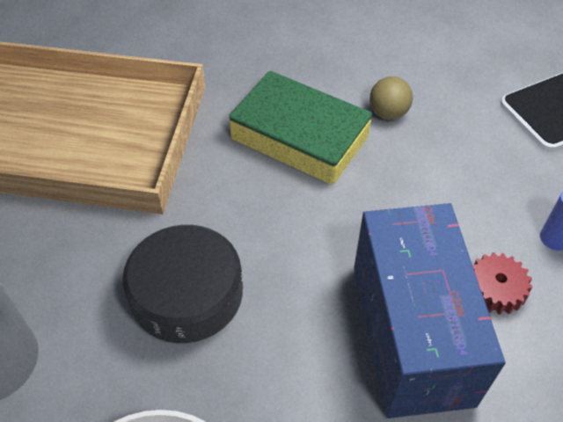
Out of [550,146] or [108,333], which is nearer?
[108,333]

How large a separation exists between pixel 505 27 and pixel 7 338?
557 millimetres

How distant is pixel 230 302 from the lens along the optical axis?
0.474 meters

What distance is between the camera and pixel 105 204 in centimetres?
55.6

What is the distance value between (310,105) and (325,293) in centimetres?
17.3

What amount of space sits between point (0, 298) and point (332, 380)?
22.5 centimetres

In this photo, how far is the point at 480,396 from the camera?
17.33 inches

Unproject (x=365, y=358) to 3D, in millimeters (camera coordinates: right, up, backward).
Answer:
(60, -105, -479)

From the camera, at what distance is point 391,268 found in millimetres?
437

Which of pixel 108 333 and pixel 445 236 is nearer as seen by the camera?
pixel 445 236

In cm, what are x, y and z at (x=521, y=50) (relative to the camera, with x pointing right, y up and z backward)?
(24.0, 16.1, -67.7)

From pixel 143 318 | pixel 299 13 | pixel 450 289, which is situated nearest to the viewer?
pixel 450 289

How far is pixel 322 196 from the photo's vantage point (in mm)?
566

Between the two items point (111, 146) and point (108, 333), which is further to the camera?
point (111, 146)

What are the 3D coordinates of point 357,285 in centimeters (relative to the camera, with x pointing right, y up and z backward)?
(5.8, -5.7, -51.5)

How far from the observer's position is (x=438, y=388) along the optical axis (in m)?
0.418

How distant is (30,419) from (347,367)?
8.59 inches

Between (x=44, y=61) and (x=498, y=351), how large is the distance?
0.488 meters

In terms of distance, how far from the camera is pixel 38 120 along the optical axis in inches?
24.18

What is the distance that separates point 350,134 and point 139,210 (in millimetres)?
186

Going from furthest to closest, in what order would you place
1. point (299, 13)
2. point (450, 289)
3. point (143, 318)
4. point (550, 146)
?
point (299, 13), point (550, 146), point (143, 318), point (450, 289)

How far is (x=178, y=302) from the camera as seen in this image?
46.6 cm

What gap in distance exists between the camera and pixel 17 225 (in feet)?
1.797
